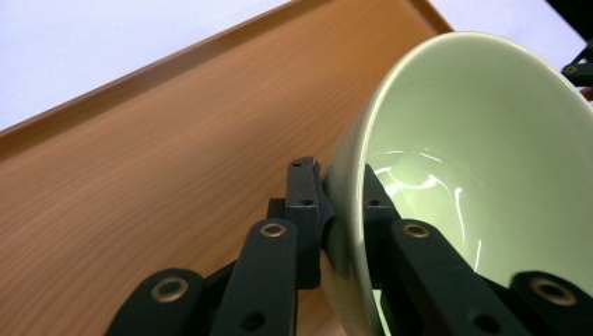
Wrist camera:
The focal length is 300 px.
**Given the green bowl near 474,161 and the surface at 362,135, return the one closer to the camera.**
surface at 362,135

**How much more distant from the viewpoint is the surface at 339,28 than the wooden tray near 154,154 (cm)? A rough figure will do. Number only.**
7

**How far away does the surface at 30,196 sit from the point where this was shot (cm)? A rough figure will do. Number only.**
14

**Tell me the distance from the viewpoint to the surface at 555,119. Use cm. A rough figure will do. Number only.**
13

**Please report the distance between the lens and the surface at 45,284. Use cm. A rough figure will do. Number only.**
14

